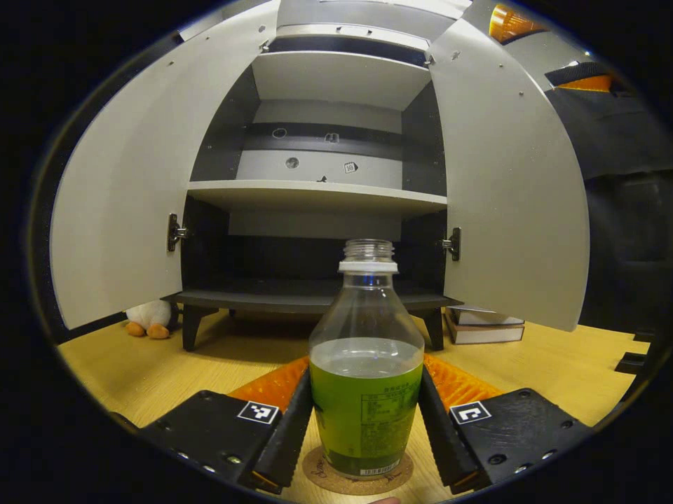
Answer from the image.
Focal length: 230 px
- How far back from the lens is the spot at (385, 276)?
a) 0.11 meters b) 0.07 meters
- a
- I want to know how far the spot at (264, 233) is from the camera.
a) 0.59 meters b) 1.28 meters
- a
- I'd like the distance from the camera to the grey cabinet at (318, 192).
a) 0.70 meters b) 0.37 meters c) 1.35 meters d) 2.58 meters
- b
